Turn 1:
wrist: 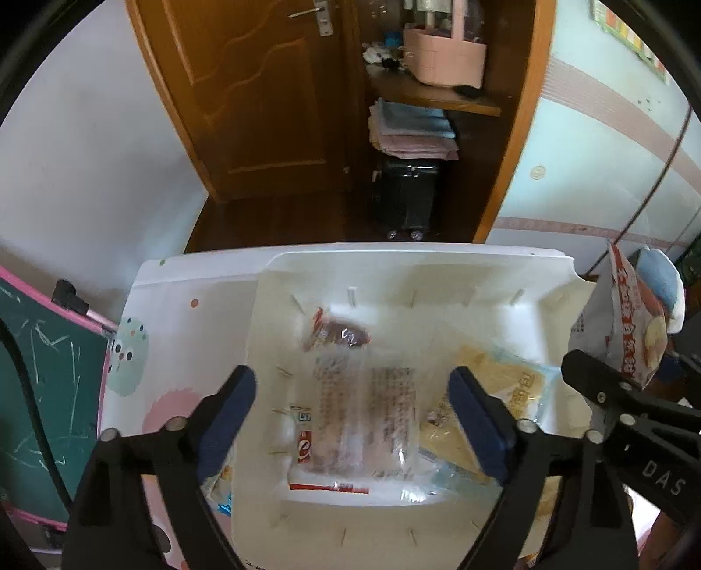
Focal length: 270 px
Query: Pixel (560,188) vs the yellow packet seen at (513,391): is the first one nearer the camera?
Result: no
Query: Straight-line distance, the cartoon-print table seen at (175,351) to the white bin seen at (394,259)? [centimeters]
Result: 26.9 centimeters
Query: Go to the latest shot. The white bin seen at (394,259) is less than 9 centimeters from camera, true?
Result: no
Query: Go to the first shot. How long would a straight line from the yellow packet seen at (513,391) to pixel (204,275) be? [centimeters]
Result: 37.3 centimeters
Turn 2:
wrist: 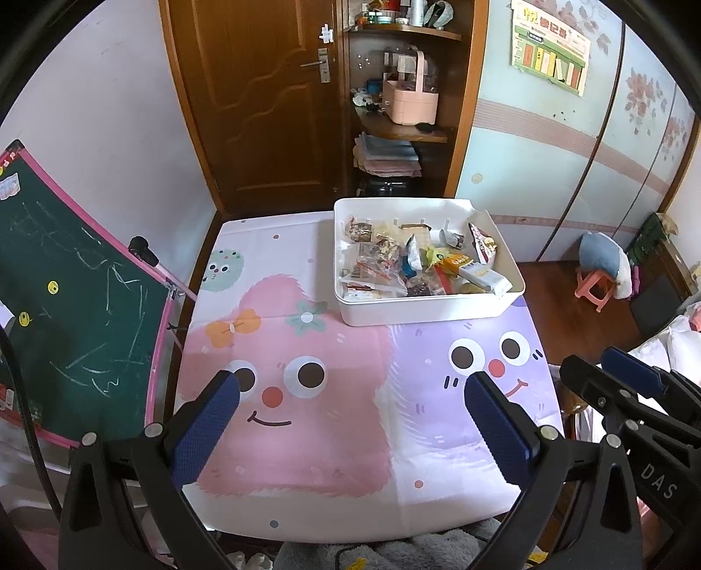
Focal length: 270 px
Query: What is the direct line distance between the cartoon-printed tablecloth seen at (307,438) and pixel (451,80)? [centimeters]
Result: 105.8 centimeters
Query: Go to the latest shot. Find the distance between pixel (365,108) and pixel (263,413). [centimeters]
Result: 121.3 centimeters
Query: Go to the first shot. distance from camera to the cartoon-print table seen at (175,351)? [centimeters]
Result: 27.2 centimeters
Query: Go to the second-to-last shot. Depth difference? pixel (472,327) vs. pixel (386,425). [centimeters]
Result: 8.3 centimeters
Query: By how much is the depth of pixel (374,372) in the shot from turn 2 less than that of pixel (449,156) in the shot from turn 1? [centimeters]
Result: 36.8 centimeters
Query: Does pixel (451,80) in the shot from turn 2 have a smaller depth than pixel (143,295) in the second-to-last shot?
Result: no
